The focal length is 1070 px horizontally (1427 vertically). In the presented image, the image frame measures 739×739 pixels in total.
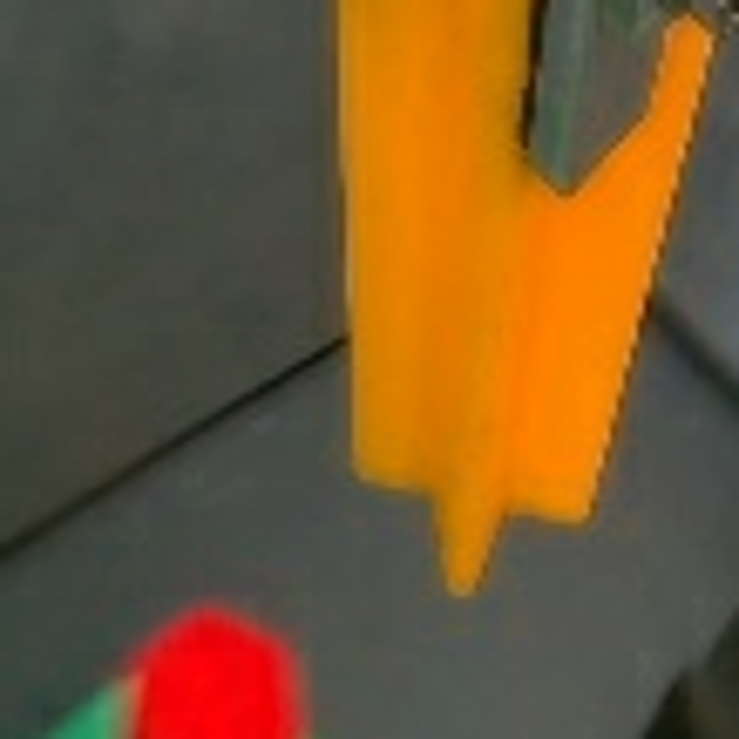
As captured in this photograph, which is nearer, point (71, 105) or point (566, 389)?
point (566, 389)

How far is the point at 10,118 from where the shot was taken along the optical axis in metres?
0.431

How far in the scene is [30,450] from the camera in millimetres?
443

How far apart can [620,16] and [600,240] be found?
5.0cm

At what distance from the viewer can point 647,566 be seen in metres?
0.525

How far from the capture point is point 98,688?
0.422 metres

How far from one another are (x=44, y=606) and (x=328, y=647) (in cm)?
11.6

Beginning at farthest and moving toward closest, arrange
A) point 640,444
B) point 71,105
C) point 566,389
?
point 640,444 → point 71,105 → point 566,389

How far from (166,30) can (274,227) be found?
0.089m

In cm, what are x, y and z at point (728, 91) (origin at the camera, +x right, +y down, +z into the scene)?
(22.0, -12.7, 63.3)

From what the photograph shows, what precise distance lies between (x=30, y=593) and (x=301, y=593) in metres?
0.111

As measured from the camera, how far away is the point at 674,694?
40.1 centimetres

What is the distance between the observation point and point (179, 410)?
48.8 cm

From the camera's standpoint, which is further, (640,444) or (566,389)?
(640,444)

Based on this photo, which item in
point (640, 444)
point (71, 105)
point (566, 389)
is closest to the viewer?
point (566, 389)

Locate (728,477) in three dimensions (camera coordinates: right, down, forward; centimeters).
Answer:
(19.4, 4.3, 57.5)

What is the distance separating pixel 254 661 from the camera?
326 mm

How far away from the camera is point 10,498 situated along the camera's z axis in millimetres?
438

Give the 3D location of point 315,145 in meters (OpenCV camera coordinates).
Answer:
(-0.027, -0.085, 0.532)

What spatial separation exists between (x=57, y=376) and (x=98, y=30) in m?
0.113

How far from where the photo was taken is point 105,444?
464mm
